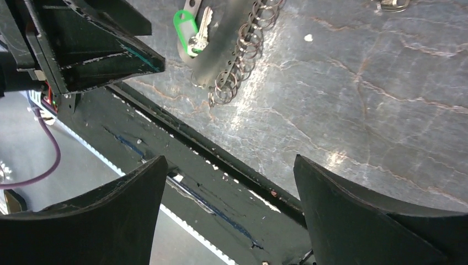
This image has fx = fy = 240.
Prompt: Is the silver key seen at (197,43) within 0.4 metres of the gripper fingertips along a straight line? Return a boolean.
Response: true

Prompt: Which way must the green tag move, left or right in the image, to line up with the gripper?
Response: right

Prompt: Determine whether a 0.07 metres forward translation of the gripper moves the fingertips beyond the point level with the green tag. Return a boolean.
Response: false

